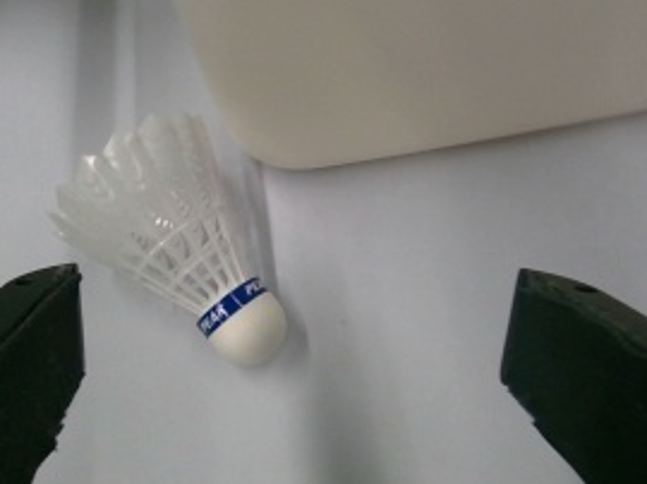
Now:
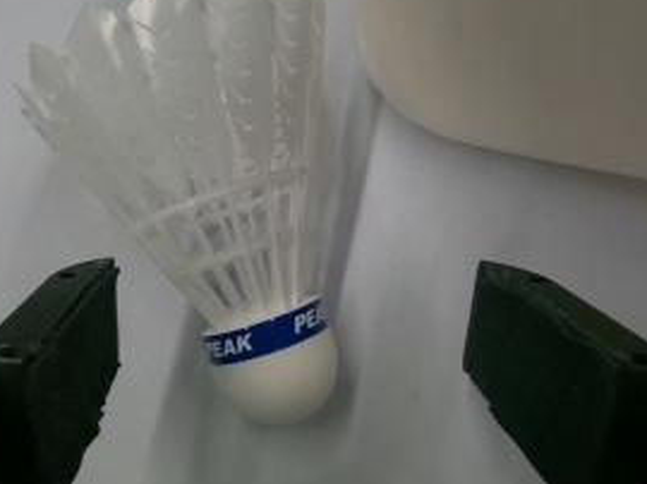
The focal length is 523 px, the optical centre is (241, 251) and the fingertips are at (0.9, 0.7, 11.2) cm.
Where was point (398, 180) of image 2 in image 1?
[287, 205]
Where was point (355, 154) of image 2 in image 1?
[257, 201]
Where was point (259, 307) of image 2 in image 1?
[224, 289]
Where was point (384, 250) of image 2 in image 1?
[294, 246]
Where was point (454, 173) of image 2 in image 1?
[320, 188]
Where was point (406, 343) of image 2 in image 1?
[327, 292]
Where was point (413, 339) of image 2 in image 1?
[330, 288]
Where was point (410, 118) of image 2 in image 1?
[282, 166]
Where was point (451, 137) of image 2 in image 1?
[315, 167]
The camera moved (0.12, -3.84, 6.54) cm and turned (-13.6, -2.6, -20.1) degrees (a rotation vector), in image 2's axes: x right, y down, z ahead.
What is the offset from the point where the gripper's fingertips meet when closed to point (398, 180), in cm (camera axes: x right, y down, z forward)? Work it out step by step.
Match in image 1: (287, 205)
Lens distortion: small
Corrected for the turn = (287, 205) rotated by (13.6, 2.6, 20.1) degrees = (349, 101)
Disparity in y = 101 - 180 = -79 px
Pixels from centre = 101 - 251 = -150 px
Depth = (focal length * move down - pixels from centre * move ahead) / disparity = (523 * (-3.84) - (-150) * 6.54) / (-79) = (-2008.32 - (-981)) / (-79) = -1027.32 / (-79) = 13.0 cm
Right of the camera = (x - centre x) * depth / focal length = (398 - 241) * 13.0 / 523 = 3.9 cm
Down from the camera = (y - centre y) * depth / focal length = (180 - 251) * 13.0 / 523 = -1.8 cm
From the fingertips = (right, down, depth) - fingertips = (3.9, -1.8, 13.0) - (0.9, 0.7, 11.2) = (3.0, -2.5, 1.8) cm
Would the fingertips close on that exact spot? no
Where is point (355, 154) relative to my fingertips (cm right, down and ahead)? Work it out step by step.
Match in image 1: (257, 201)
Lens distortion: small
Corrected for the turn = (257, 201) rotated by (13.6, 2.6, 20.1) degrees = (321, 86)
Disparity in y = 86 - 154 = -68 px
Pixels from centre = 86 - 251 = -165 px
Depth = (focal length * move down - pixels from centre * move ahead) / disparity = (523 * (-3.84) - (-165) * 6.54) / (-68) = (-2008.32 - (-1079.1)) / (-68) = -929.22 / (-68) = 13.7 cm
Right of the camera = (x - centre x) * depth / focal length = (355 - 241) * 13.7 / 523 = 3.0 cm
Down from the camera = (y - centre y) * depth / focal length = (154 - 251) * 13.7 / 523 = -2.5 cm
From the fingertips = (right, down, depth) - fingertips = (3.0, -2.5, 13.7) - (0.9, 0.7, 11.2) = (2.1, -3.2, 2.5) cm
Would the fingertips close on that exact spot? no
